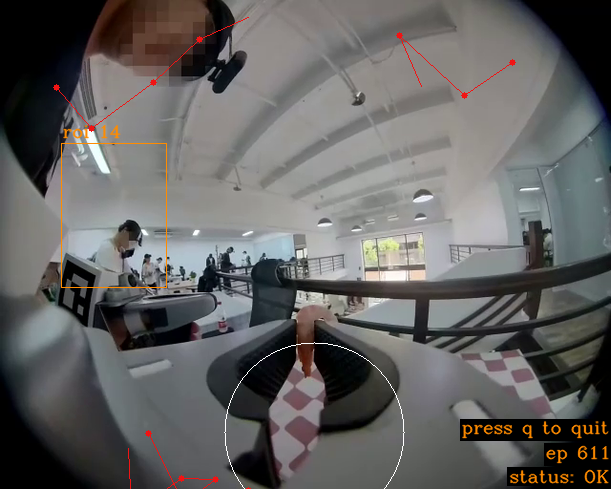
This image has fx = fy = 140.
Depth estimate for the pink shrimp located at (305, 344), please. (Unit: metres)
0.10 m

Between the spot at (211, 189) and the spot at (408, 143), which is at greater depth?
The spot at (211, 189)

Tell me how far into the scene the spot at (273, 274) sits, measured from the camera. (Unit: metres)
0.83 m

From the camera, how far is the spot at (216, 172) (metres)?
3.13 m

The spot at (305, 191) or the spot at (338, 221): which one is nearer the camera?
The spot at (305, 191)

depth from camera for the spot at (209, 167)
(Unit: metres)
2.87 m

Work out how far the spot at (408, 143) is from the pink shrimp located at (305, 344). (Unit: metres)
4.37 m

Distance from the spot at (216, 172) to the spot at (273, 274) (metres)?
3.77 m

